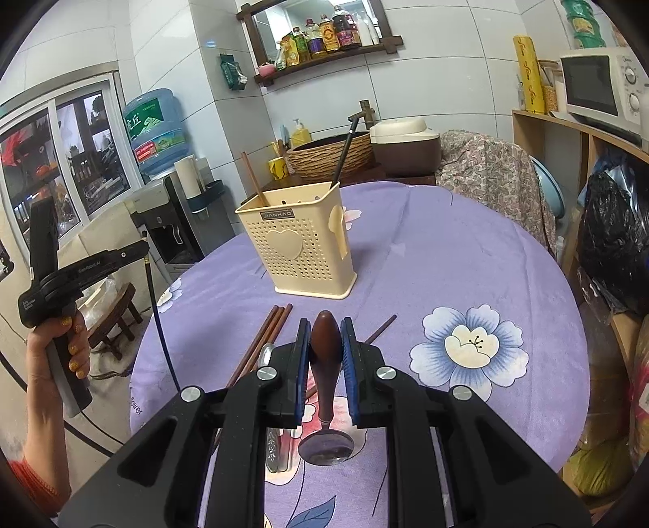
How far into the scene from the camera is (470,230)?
16.20 inches

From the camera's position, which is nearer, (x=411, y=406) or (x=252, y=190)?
(x=411, y=406)

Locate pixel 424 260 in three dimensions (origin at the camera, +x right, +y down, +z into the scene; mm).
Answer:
(161, -3, 383)

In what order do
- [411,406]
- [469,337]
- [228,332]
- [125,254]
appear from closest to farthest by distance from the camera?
[411,406], [125,254], [469,337], [228,332]

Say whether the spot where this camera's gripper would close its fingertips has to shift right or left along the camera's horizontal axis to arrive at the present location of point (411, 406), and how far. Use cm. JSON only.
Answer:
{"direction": "right", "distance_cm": 2.4}

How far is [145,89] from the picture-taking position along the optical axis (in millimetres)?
837

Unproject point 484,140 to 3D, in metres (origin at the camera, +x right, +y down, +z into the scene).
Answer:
(0.503, -0.383, 0.603)

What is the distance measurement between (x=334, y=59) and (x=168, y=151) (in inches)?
34.60

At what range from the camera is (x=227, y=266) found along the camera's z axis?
1.767 ft

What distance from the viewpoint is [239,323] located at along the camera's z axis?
37.2 centimetres

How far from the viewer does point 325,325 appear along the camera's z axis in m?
0.11

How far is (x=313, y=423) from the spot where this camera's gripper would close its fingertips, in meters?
0.15

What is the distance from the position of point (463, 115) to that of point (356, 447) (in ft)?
4.29

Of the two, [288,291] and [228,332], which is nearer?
[228,332]

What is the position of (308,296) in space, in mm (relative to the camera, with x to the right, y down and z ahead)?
(-25, 54, 389)

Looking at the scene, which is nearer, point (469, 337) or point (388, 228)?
point (469, 337)

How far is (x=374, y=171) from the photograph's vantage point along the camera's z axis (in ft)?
2.95

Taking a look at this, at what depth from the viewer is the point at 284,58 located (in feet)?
2.99

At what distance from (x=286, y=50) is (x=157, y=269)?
1.29 metres

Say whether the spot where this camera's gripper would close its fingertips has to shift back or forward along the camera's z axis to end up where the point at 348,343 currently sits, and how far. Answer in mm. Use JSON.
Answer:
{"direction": "back", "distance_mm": 31}

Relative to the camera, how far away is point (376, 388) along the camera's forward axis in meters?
0.07

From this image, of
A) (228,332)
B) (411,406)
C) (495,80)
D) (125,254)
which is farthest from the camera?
(495,80)

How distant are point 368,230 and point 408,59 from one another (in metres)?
0.99

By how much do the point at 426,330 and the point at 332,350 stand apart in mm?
213

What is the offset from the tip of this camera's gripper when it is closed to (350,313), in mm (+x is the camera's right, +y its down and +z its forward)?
(33, 34, 205)

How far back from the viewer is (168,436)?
48 millimetres

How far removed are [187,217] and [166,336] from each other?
0.71 meters
